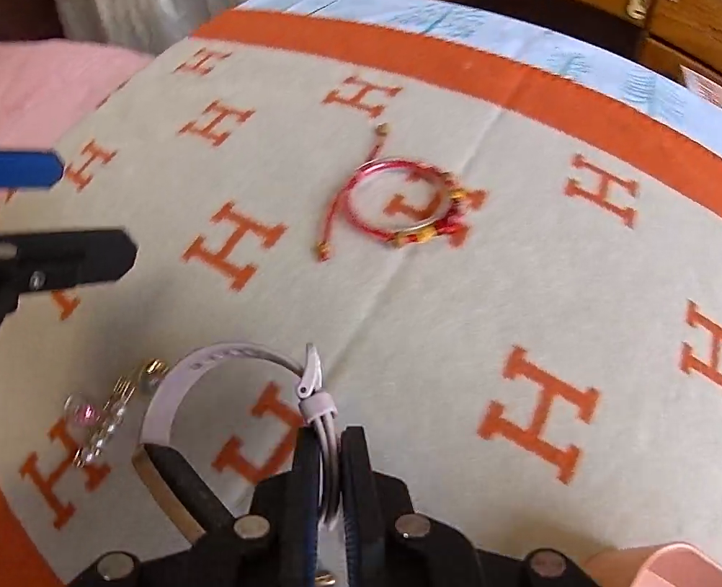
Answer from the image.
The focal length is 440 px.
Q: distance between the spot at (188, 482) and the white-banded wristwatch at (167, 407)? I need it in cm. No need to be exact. Roughly 3 cm in a straight line.
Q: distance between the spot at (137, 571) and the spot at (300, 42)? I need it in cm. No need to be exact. Roughly 40 cm in a straight line.
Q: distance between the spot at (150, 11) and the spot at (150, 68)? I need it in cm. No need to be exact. Roughly 126 cm in a straight line.
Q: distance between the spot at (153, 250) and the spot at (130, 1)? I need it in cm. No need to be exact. Roughly 160 cm in a straight line.
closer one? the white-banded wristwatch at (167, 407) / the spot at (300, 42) I'd say the white-banded wristwatch at (167, 407).
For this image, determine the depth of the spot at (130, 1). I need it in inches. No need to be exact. Approximately 47 in.
